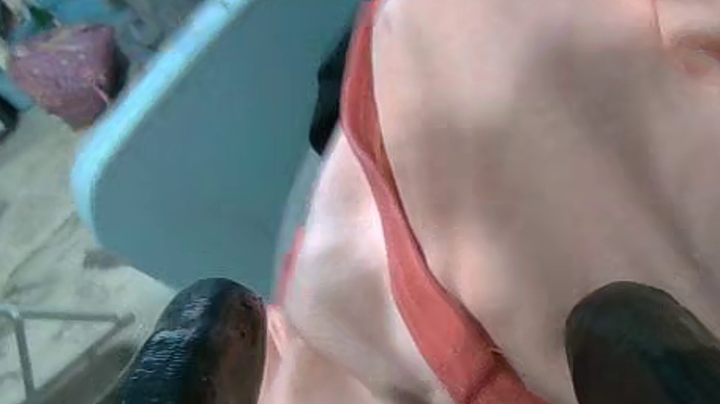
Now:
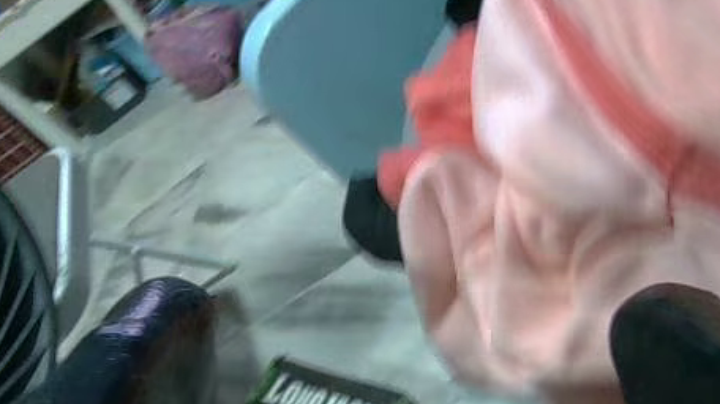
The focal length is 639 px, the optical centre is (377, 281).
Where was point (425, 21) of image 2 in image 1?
[288, 131]
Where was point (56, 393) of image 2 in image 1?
on the gripper
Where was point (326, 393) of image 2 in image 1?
out of view
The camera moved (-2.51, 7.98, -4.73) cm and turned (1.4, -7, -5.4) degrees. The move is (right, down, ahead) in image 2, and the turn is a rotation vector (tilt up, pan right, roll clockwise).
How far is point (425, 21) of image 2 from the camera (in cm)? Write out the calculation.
Same point in image 1: (288, 131)
Lens distortion: small
With the camera's turn undone = (288, 131) rotated by (-1.4, 7, 5.4) degrees = (380, 145)
Disparity in y = 145 - 21 = 124 px
Pixels from centre = 145 - 281 = -136 px
Depth = (focal length * move down - pixels from centre * move ahead) / disparity = (639 * 7.98 - (-136) * (-4.73)) / 124 = (5099.22 - 643.28) / 124 = 4455.94 / 124 = 35.9 cm
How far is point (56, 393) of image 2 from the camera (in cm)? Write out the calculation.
Same point in image 1: it moves with the camera, so can't triangulate
Depth ~ 6.6 cm
